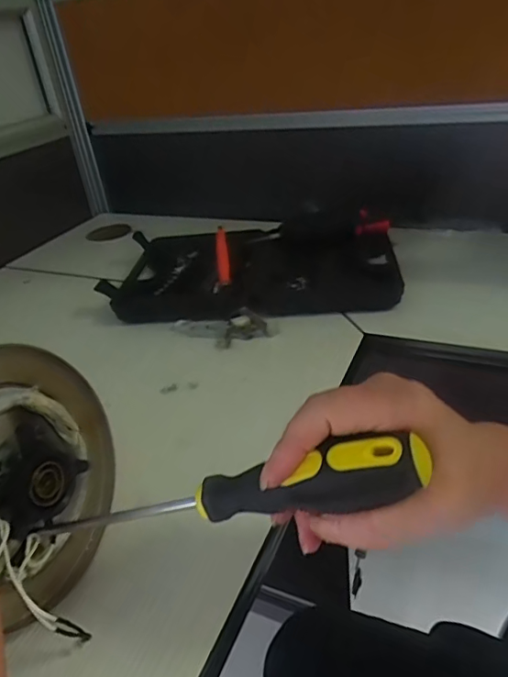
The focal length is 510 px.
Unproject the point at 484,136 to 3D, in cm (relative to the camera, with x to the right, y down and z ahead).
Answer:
(29.3, -25.7, 64.8)

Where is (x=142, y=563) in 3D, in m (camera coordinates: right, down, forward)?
(-0.069, 0.140, 0.318)

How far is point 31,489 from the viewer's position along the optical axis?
0.917ft

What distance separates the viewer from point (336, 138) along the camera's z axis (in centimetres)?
72.2

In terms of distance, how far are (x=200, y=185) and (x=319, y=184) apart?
0.754ft

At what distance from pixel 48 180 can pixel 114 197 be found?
0.396 feet

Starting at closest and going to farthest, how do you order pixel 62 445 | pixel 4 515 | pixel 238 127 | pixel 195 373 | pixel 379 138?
1. pixel 4 515
2. pixel 62 445
3. pixel 195 373
4. pixel 379 138
5. pixel 238 127

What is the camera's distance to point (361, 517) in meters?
0.21

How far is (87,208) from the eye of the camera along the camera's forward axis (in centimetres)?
99.2

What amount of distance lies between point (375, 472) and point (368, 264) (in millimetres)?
436

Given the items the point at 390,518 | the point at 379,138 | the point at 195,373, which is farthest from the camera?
the point at 379,138

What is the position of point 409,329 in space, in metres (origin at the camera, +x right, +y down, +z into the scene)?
(0.158, -0.009, 0.517)

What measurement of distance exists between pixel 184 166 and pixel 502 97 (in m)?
0.50

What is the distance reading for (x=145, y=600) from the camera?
30.4cm

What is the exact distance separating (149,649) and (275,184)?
685mm

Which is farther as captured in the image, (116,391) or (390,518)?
(116,391)

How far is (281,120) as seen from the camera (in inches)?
29.15

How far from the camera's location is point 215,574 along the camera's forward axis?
11.94 inches

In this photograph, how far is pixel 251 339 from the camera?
544 millimetres

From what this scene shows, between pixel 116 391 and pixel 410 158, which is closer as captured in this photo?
pixel 116 391

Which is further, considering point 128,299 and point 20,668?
point 128,299

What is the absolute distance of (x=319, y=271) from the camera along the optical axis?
622 mm

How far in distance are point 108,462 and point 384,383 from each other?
0.22 metres
